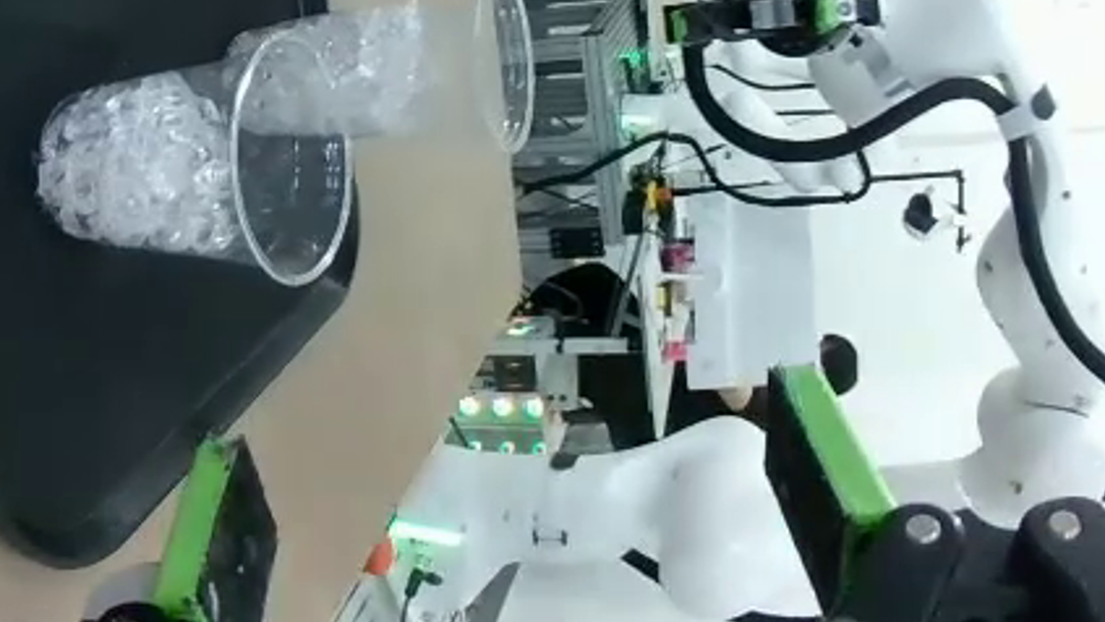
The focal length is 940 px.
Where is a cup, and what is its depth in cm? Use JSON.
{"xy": [158, 160], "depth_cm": 31.7}
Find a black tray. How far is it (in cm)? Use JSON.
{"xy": [82, 361], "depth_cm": 36.7}
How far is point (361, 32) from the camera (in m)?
0.43
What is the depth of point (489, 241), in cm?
93.1
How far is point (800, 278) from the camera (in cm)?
258.2
